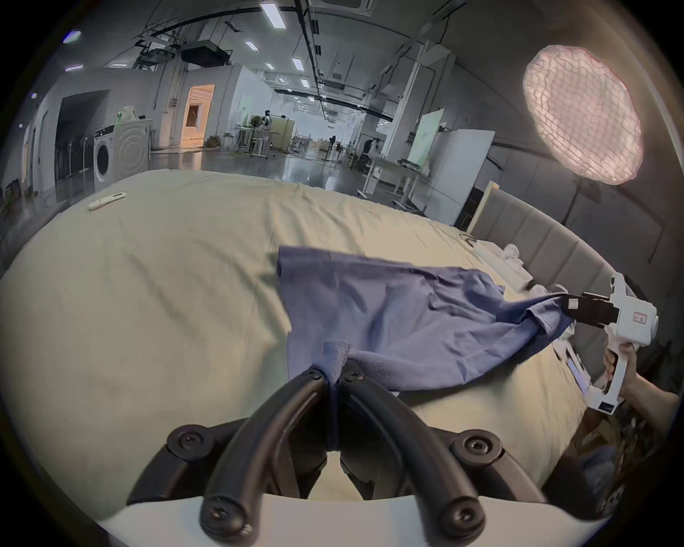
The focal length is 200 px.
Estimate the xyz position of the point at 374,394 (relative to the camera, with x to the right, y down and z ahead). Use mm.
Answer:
(13, 48, 71)

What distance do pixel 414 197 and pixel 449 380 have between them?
440.7 centimetres

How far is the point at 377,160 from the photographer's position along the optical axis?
2.69 metres

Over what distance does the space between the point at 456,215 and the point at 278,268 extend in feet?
9.71

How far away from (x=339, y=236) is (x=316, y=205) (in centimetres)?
22.1

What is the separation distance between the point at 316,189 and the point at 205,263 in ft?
2.13

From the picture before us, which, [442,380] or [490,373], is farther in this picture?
[490,373]

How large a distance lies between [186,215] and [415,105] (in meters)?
6.39

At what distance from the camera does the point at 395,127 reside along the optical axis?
14.936 feet

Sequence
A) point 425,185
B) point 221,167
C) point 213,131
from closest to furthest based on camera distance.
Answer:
point 221,167 → point 425,185 → point 213,131

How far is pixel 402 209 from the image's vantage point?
3.33m

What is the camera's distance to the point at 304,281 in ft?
0.95

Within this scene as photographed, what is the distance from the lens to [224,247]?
309mm

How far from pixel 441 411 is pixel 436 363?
6.0 centimetres

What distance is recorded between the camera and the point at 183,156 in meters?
3.37

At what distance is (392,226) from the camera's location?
0.68 metres

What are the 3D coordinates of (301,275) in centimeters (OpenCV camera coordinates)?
(-6.1, 0.2, 29.7)

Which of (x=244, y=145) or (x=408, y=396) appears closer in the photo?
(x=408, y=396)

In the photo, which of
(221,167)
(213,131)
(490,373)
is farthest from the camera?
(213,131)

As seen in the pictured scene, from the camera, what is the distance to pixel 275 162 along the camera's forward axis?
13.580 ft

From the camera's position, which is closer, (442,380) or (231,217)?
(442,380)

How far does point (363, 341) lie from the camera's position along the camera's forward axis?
8.97 inches

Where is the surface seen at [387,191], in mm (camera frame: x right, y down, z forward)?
(1067, -1980, 4494)
